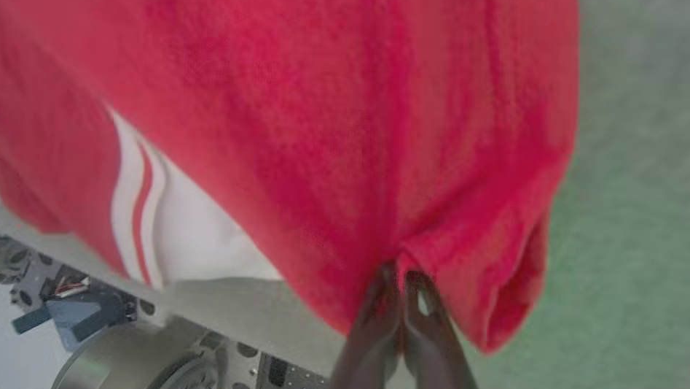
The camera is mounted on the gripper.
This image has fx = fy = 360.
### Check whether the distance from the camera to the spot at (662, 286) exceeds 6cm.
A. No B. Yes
B.

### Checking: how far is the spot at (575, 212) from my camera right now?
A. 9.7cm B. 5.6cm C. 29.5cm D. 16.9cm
A.

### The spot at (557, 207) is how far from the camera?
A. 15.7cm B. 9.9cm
B.

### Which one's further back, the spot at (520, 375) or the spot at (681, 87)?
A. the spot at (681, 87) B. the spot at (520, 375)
B.

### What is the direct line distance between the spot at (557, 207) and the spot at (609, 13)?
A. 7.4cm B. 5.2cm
B.

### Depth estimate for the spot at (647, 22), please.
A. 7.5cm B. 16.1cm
A.

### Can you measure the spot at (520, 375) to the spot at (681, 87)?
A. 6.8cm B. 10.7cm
B.

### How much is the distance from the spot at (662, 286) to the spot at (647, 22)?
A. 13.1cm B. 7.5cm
B.

